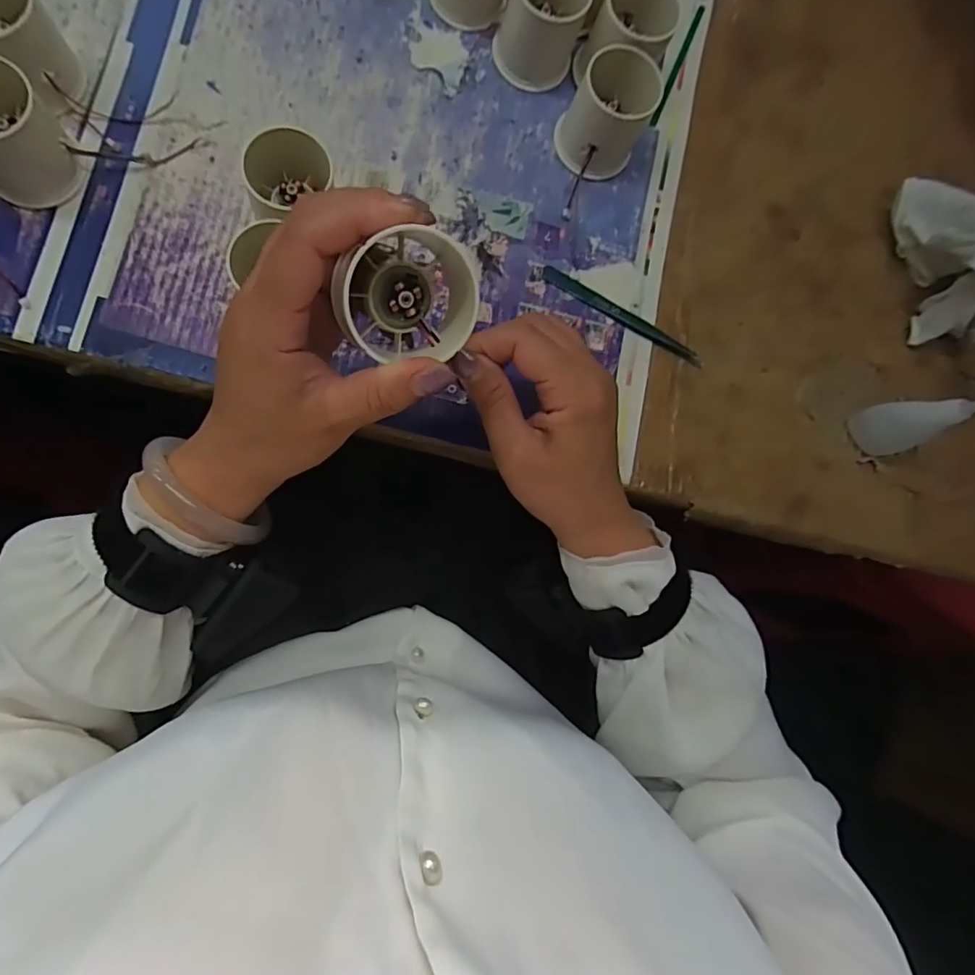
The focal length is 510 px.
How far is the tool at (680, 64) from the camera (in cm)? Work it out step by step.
Edges: (703, 5), (651, 126)
Actual size across the line of sight ≈ 9.8 cm
Apparent size = √((703 - 651)² + (126 - 5)²) = 132 px
Depth = focal length · actual size / apparent size = 510 · 9.8 / 132 = 37.9 cm
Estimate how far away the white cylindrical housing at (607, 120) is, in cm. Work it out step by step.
Edges: (641, 50), (575, 174)
Actual size across the line of sight ≈ 9.4 cm
Apparent size = √((641 - 575)² + (174 - 50)²) = 140 px
Depth = focal length · actual size / apparent size = 510 · 9.4 / 140 = 34.2 cm
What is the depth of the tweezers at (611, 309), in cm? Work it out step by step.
Edges: (542, 270), (698, 360)
Actual size across the line of sight ≈ 12.6 cm
Apparent size = √((698 - 542)² + (360 - 270)²) = 180 px
Depth = focal length · actual size / apparent size = 510 · 12.6 / 180 = 35.7 cm
